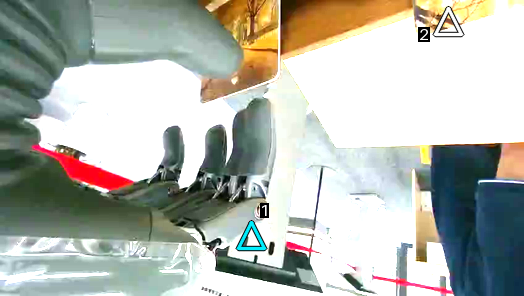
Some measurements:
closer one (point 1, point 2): point 2
